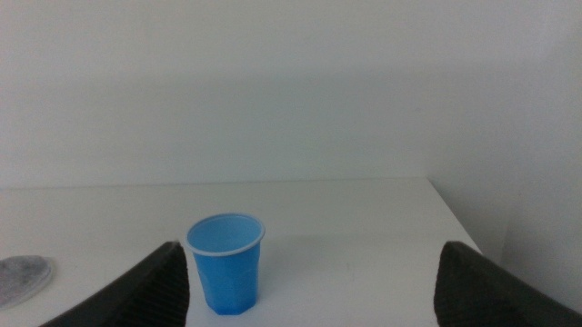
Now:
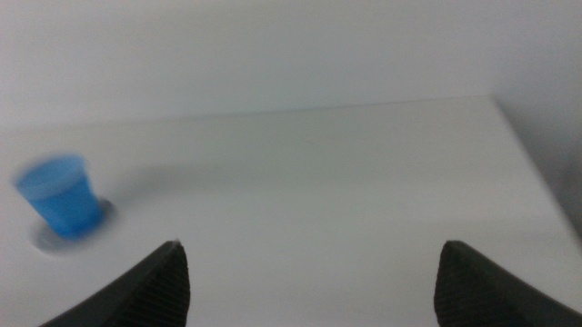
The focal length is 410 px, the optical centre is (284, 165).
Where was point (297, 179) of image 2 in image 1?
hidden
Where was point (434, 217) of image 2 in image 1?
[368, 278]
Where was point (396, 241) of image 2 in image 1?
[330, 299]
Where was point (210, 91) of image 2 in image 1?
[159, 161]
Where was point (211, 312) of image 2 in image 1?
out of view
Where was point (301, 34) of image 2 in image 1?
[250, 112]
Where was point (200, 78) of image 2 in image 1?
[150, 148]
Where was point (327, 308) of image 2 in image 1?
out of view
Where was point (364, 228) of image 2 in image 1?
[300, 287]
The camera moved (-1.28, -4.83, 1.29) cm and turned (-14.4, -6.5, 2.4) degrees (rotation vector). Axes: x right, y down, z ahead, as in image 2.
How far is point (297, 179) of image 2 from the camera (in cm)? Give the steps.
In image 1: hidden, so can't triangulate
Depth by eye ~ 49.4 cm
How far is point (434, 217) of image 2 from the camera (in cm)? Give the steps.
In image 1: (368, 278)
Lens distortion: small
Corrected for the turn = (368, 278) rotated by (14.4, 6.5, -2.4) degrees = (417, 169)
Shift in y = 169 - 217 = -48 px
Pixels from centre = 169 - 165 = 4 px
Depth = (focal length * move down - pixels from centre * move ahead) / shift = (410 * (-4.83) - 4 * 1.29) / (-48) = (-1980.3 - 5.16) / (-48) = -1985.46 / (-48) = 41.4 cm
